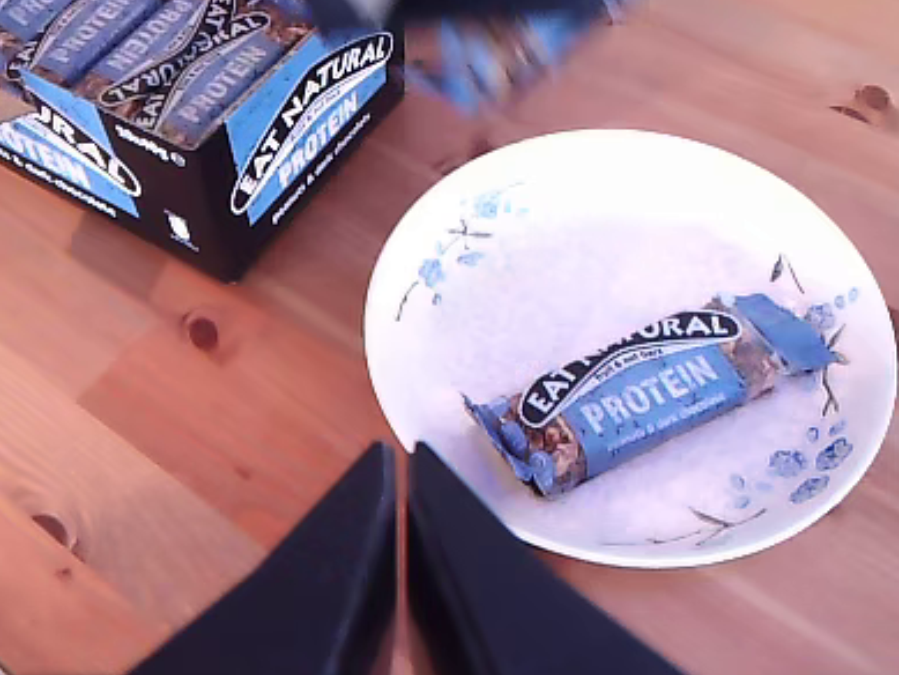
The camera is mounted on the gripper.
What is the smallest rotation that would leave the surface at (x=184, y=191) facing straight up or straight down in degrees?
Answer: around 89 degrees
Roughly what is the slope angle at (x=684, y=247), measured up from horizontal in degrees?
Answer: around 14 degrees
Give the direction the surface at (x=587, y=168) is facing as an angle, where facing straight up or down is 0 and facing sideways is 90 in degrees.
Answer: around 55 degrees
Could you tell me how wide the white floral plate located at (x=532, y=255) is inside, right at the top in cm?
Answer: around 17.7 cm
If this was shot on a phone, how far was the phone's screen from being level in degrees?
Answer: around 33 degrees
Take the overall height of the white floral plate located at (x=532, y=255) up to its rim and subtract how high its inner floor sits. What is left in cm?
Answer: around 2.9 cm
